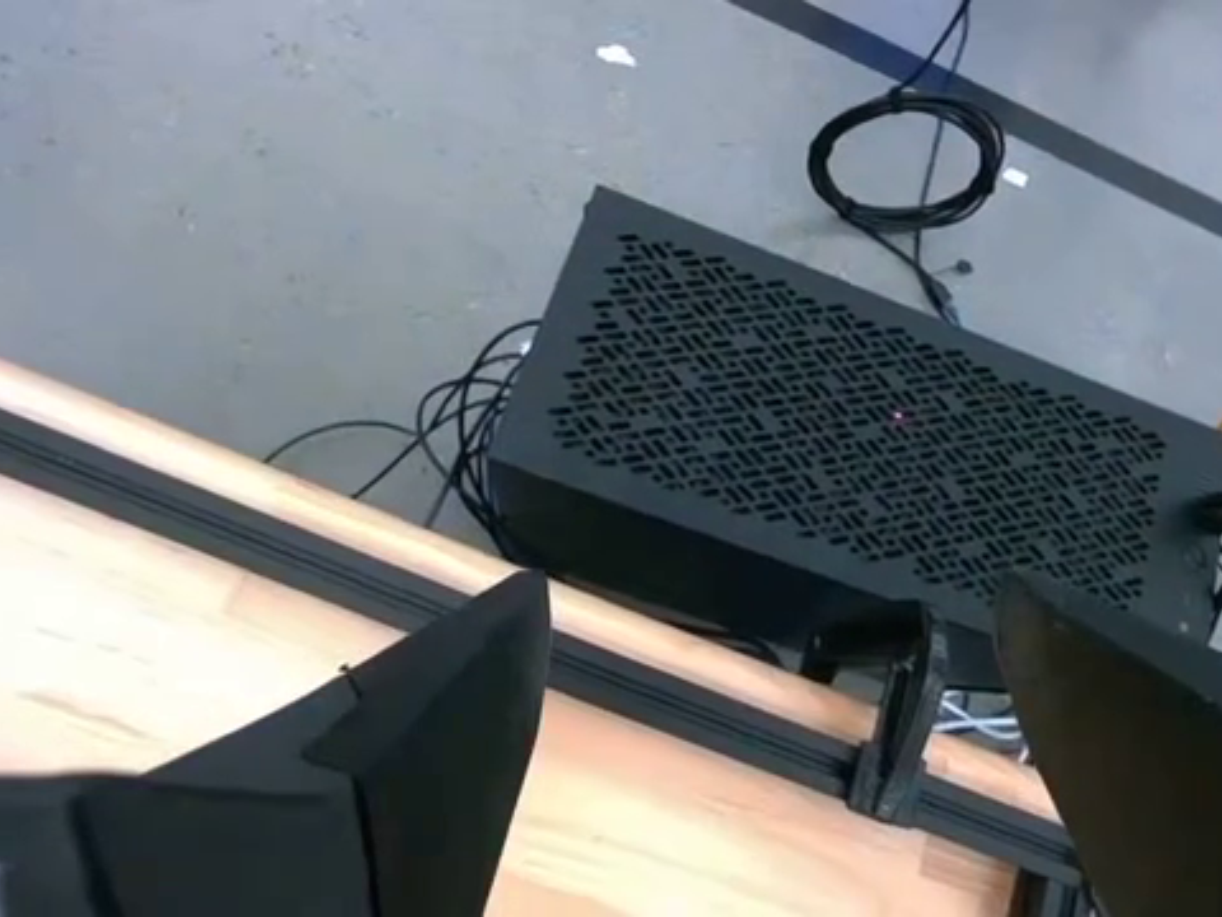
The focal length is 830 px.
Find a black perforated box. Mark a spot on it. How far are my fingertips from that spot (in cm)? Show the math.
Where the fingertips would meet: pixel (769, 604), depth ≈ 10.9 cm
Black perforated box: pixel (780, 454), depth ≈ 64.5 cm
Ahead = object depth - fingertip depth = 64.5 - 10.9 = 53.6 cm
Right of the fingertips ≈ 6.0 cm
Down from the fingertips ≈ -2.6 cm
Total distance = sqrt(ahead^2 + right^2 + down^2) = sqrt(53.6^2 + 6.0^2 + (-2.6)^2) = 54.0 cm
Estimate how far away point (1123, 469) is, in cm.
69.9
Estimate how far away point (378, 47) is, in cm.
130.0
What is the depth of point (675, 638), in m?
0.320
